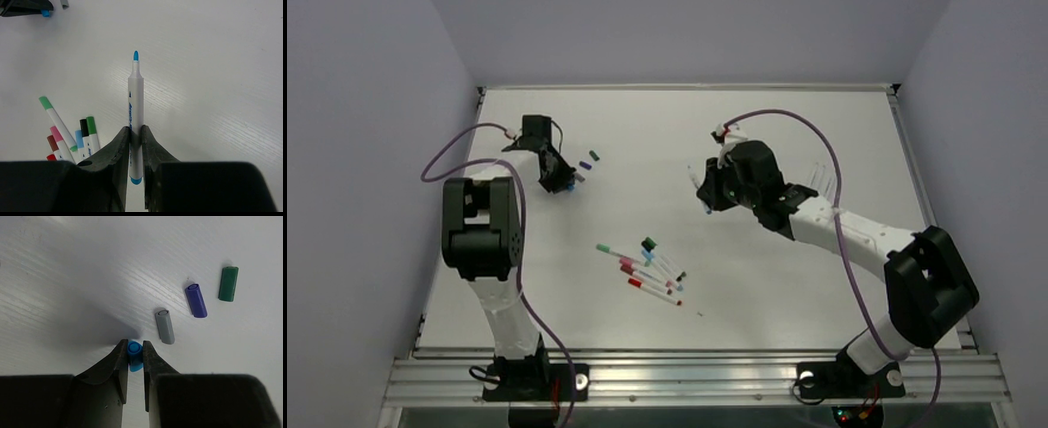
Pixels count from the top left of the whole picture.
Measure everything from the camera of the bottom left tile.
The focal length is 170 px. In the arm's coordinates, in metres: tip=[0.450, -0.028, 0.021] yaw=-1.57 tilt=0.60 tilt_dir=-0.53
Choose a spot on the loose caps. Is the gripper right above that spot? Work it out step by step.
Loose caps: pixel (195, 300)
Where the gripper would land: (134, 341)
Gap right in the image ≈ 0.053 m
Gap up in the image ≈ 0.035 m
Image right, in the arm's axes = (cos(yaw), sin(yaw)) = (cos(-1.57), sin(-1.57)) = (0.001, -1.000)
Image up, in the arm's axes = (-sin(yaw), cos(yaw)) = (1.000, 0.001)
Move = gap right × image right + gap up × image up = 0.053 × (0.001, -1.000) + 0.035 × (1.000, 0.001) = (0.035, -0.053) m
Goal = tip + move = (0.450, -0.028) + (0.035, -0.053) = (0.485, -0.081) m
Distance to move = √(0.035² + (-0.053)²) = 0.064 m
Lined up (within 0.02 m)? 0.064 ≥ 0.02, so no
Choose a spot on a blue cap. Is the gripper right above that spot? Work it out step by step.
Blue cap: pixel (134, 347)
Where the gripper would land: (134, 341)
Gap right in the image ≈ -0.006 m
Gap up in the image ≈ 0.006 m (measured in the arm's xy plane; from this camera angle, the point appears below the landing spot)
Image right, in the arm's axes = (cos(yaw), sin(yaw)) = (cos(-1.57), sin(-1.57)) = (0.001, -1.000)
Image up, in the arm's axes = (-sin(yaw), cos(yaw)) = (1.000, 0.001)
Move = gap right × image right + gap up × image up = -0.006 × (0.001, -1.000) + 0.006 × (1.000, 0.001) = (0.006, 0.006) m
Goal = tip + move = (0.450, -0.028) + (0.006, 0.006) = (0.456, -0.022) m
Distance to move = √(0.006² + 0.006²) = 0.008 m
Lined up (within 0.02 m)? 0.008 < 0.02, so yes
